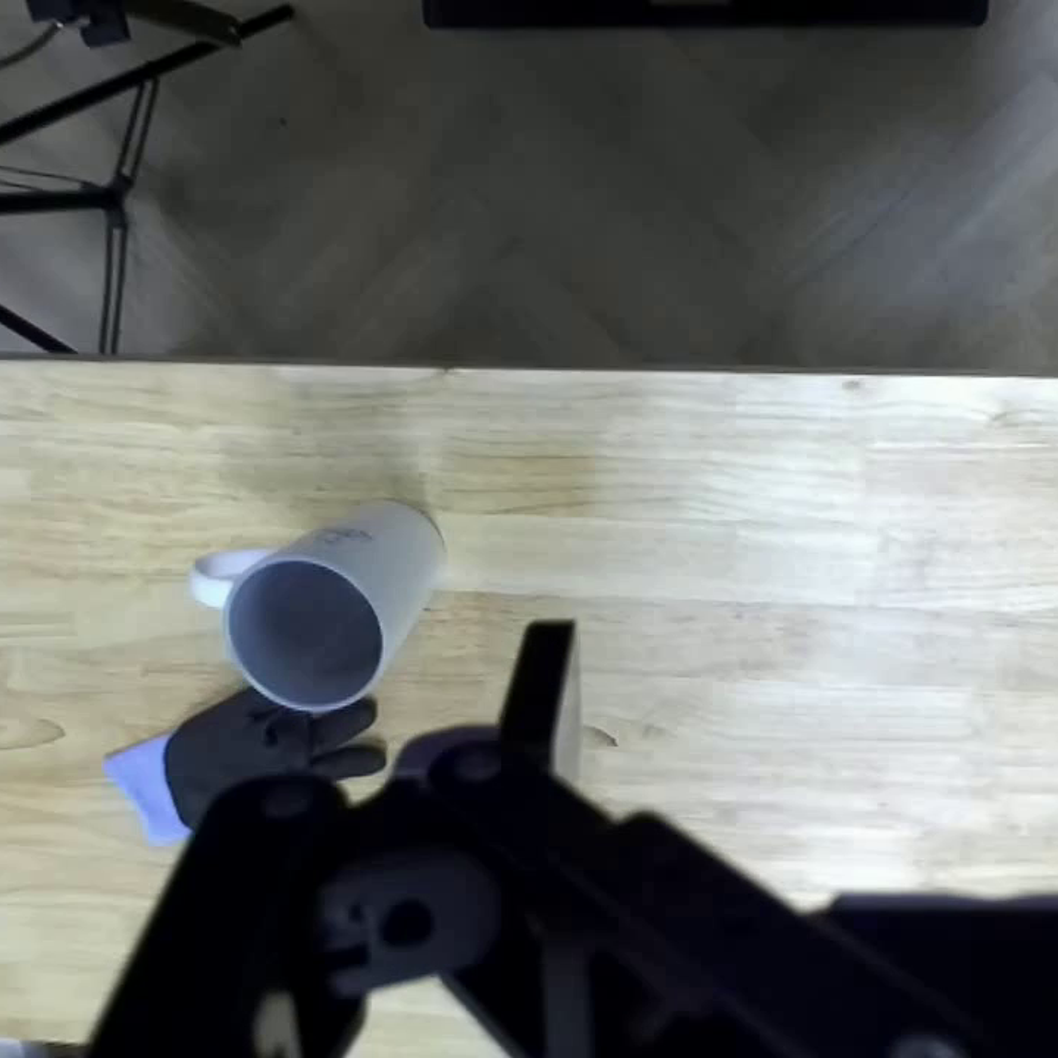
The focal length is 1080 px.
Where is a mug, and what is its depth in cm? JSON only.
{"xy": [322, 600], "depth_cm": 62.9}
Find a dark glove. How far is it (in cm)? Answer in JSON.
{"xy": [244, 739], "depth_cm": 68.6}
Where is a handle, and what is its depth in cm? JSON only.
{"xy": [218, 567], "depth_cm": 57.0}
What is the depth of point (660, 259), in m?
1.261
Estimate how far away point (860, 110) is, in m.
1.193
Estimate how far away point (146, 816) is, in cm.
72.6
